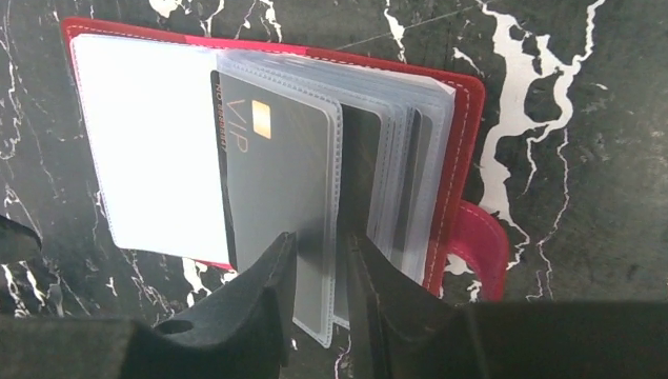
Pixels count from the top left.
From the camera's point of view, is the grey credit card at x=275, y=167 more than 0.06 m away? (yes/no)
Yes
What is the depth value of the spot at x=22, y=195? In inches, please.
11.2
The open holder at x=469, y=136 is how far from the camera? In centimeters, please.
13.9
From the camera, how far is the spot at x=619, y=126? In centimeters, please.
12.2
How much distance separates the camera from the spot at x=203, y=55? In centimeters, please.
15.4
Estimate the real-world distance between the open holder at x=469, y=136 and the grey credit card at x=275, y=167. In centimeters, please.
6.2
